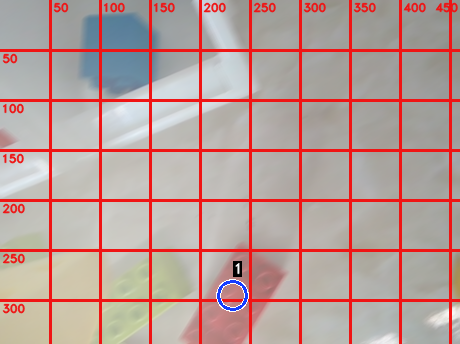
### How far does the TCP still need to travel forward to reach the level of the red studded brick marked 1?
6.8 centimeters.

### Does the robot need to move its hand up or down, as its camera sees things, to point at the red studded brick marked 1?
Down.

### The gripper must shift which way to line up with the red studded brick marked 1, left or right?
Left.

